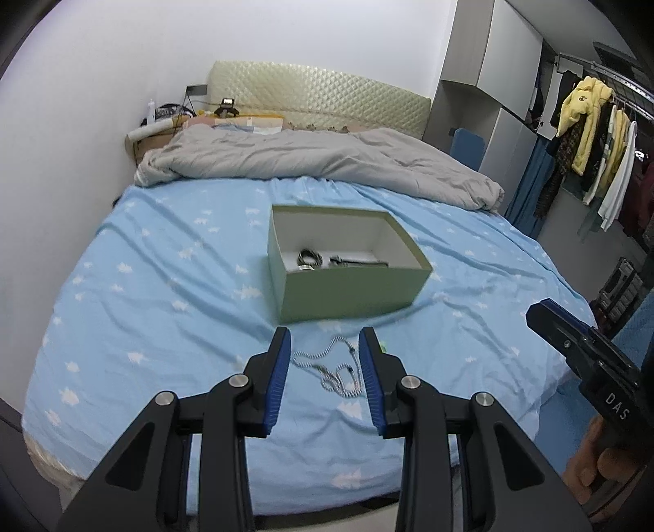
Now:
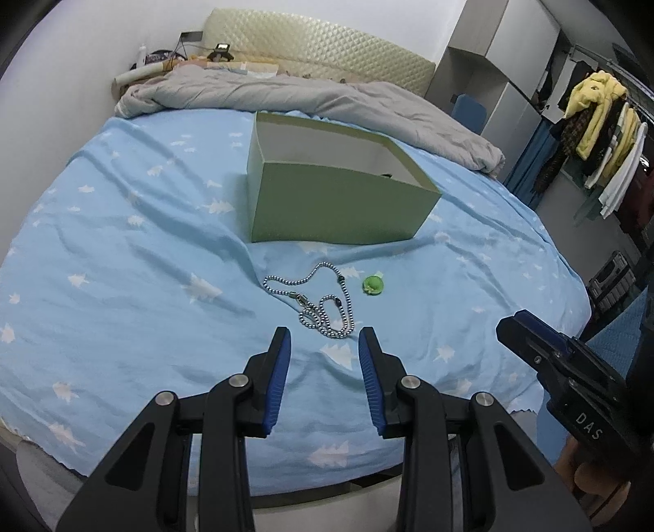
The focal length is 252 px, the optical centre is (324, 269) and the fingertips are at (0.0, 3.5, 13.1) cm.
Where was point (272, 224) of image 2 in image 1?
[296, 311]
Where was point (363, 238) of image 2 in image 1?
[370, 311]
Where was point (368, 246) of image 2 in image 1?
[374, 318]
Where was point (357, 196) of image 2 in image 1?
[362, 285]
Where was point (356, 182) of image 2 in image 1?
[360, 275]
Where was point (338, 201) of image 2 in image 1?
[347, 291]
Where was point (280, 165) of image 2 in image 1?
[300, 273]
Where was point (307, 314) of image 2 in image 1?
[327, 380]
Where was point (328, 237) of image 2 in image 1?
[341, 315]
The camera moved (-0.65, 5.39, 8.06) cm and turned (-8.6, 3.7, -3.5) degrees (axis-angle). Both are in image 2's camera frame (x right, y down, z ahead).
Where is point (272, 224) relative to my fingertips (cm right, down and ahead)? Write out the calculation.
In image 1: (296, 311)
Lens distortion: small
Corrected for the turn = (296, 311) rotated by (8.6, -3.7, 3.5) degrees = (278, 271)
Parallax in y = 271 - 224 = 47 px
Pixels from centre = 271 - 269 = 2 px
Depth = (focal length * move down - pixels from centre * move ahead) / parallax = (252 * 5.39 - 2 * 8.06) / 47 = (1358.28 - 16.12) / 47 = 1342.16 / 47 = 28.6 cm
Right of the camera ~ -6.0 cm
Down from the camera ~ -5.2 cm
From the fingertips = (right, down, depth) - fingertips = (-6.0, -5.2, 28.6) - (0.0, 3.5, 13.1) = (-6.0, -8.7, 15.5) cm
Between the fingers? no
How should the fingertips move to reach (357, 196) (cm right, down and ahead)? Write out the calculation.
In image 1: (362, 285)
Lens distortion: small
Corrected for the turn = (362, 285) rotated by (8.6, -3.7, 3.5) degrees = (346, 249)
Parallax in y = 249 - 196 = 53 px
Pixels from centre = 249 - 269 = -20 px
Depth = (focal length * move down - pixels from centre * move ahead) / parallax = (252 * 5.39 - (-20) * 8.06) / 53 = (1358.28 - (-161.2)) / 53 = 1519.48 / 53 = 28.7 cm
Right of the camera ~ 3.9 cm
Down from the camera ~ -8.6 cm
From the fingertips = (right, down, depth) - fingertips = (3.9, -8.6, 28.7) - (0.0, 3.5, 13.1) = (3.9, -12.1, 15.6) cm
Between the fingers? no
